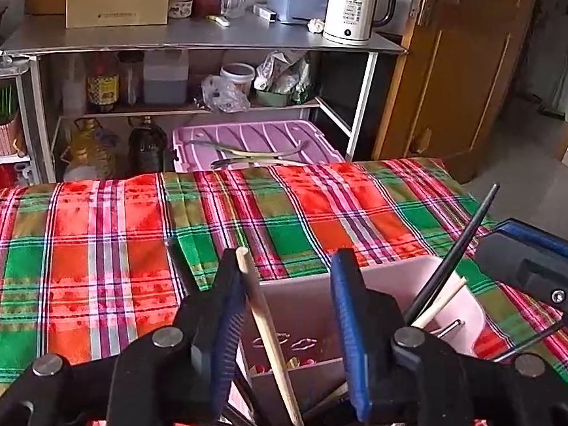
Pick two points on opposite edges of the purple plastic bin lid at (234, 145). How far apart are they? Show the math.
True span: about 53.5 cm
Endpoints: (174, 149), (325, 140)
Span in pixels = sqrt((325 - 174)^2 + (149 - 140)^2) = 151 px
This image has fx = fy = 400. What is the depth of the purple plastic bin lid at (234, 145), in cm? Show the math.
Depth = focal length * true span / span in pixels = 400 * 53.5 / 151 = 141.7 cm
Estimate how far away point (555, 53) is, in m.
3.14
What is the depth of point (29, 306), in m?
0.30
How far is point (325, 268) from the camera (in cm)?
41.8
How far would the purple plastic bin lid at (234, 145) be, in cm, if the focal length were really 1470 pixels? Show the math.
Depth = focal length * true span / span in pixels = 1470 * 53.5 / 151 = 520.8 cm
